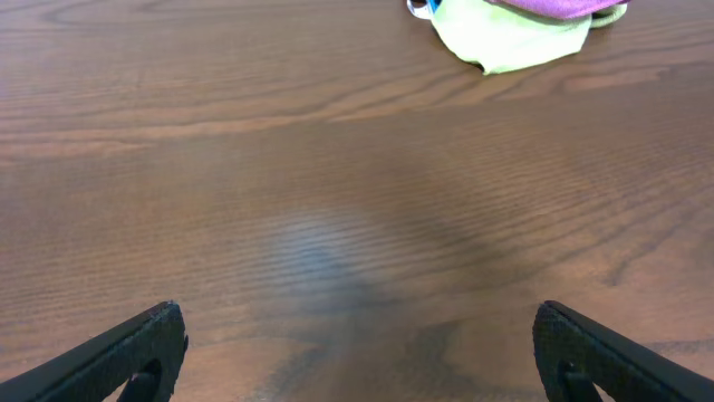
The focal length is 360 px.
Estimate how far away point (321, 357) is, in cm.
19.4
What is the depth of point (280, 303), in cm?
21.2
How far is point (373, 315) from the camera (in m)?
0.208
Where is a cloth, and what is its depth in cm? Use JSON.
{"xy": [499, 37], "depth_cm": 36.4}
